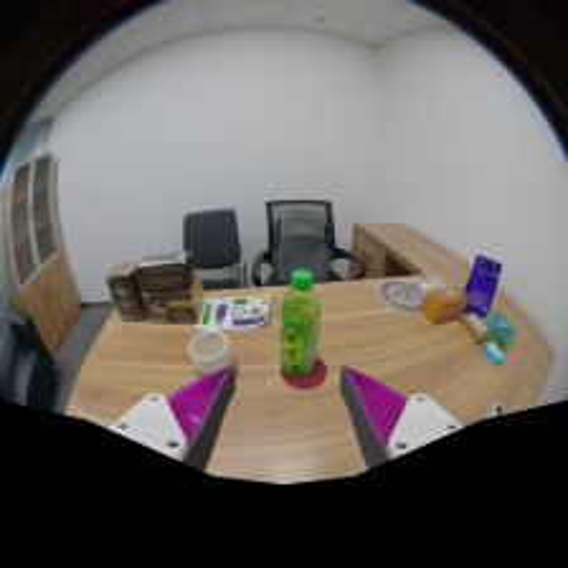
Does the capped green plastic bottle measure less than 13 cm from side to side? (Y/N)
Y
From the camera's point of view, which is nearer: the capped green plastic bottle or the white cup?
the capped green plastic bottle
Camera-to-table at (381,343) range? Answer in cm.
45.7 cm
